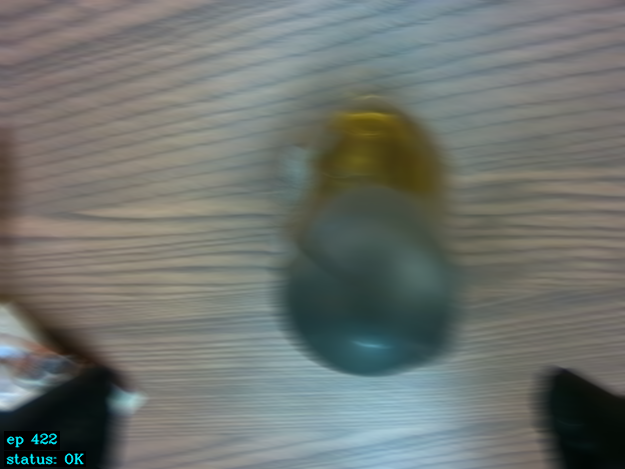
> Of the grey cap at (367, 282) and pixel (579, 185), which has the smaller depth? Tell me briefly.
Pretty sure it's the grey cap at (367, 282).
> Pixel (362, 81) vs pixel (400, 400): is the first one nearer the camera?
yes
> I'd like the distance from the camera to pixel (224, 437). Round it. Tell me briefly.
About 0.29 metres.
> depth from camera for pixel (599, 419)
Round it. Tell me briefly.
Its depth is about 0.07 metres.
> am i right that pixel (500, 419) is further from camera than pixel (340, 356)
yes
